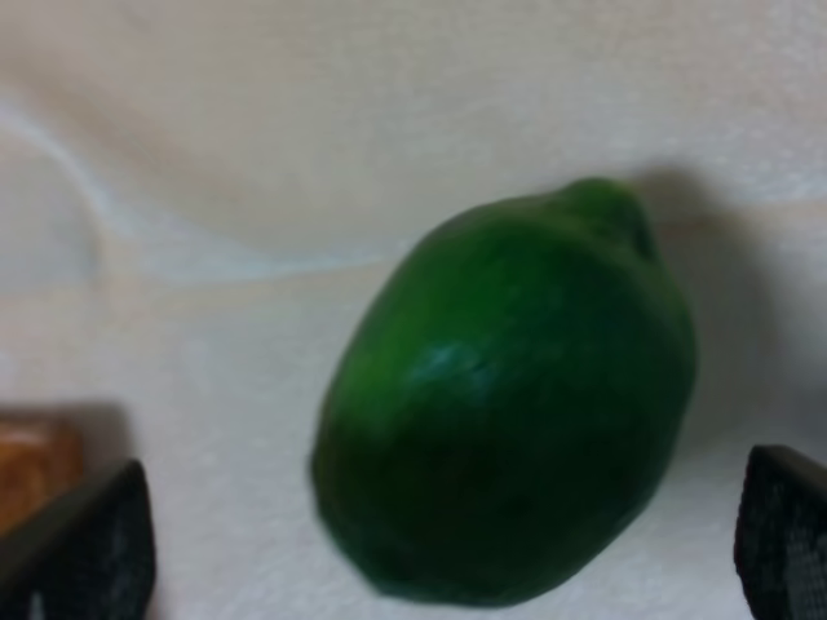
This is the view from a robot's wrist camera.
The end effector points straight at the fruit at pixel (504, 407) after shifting 1.1 cm to the right and 1.4 cm up.
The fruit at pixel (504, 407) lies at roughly 11.9 cm from the camera.
